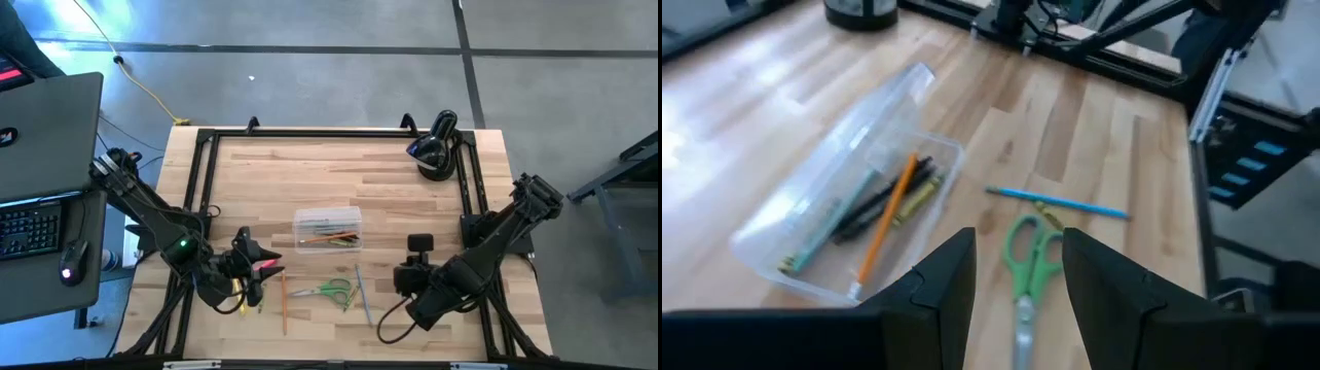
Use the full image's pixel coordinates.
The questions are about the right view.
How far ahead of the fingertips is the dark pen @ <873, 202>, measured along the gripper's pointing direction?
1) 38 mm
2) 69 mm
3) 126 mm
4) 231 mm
4) 231 mm
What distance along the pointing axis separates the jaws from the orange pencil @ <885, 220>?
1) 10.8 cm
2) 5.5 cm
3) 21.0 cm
3) 21.0 cm
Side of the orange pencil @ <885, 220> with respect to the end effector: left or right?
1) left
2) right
1) left
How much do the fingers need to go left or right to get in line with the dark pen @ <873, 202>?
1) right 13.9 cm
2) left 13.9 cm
2) left 13.9 cm
